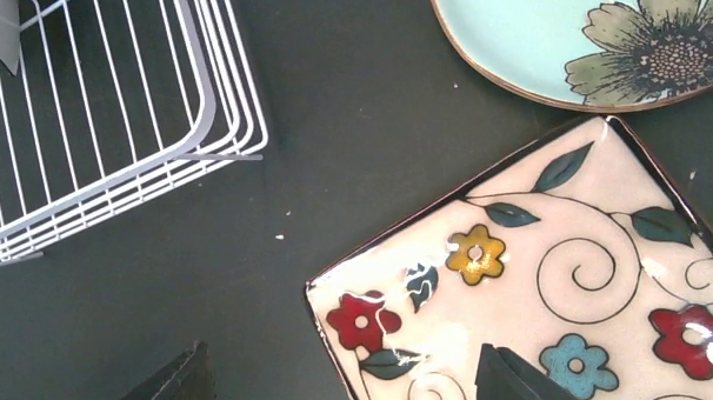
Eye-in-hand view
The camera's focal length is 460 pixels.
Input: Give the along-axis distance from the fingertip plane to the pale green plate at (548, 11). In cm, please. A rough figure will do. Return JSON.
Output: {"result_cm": 22}
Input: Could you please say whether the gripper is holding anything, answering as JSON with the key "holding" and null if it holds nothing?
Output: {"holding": null}
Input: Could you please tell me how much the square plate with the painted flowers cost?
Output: I'm sorry, but the photo can't tell me what that plate cost.
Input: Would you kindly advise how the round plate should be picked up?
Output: Grip it gently but firmly by its rim and keep it level, as it could chip or break if dropped.
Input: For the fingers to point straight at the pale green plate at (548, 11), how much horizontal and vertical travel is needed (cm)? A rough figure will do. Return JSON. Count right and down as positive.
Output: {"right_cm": 12, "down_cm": -6}
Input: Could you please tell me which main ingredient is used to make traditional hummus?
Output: Chickpeas
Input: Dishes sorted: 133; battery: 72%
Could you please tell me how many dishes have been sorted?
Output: 133 dishes
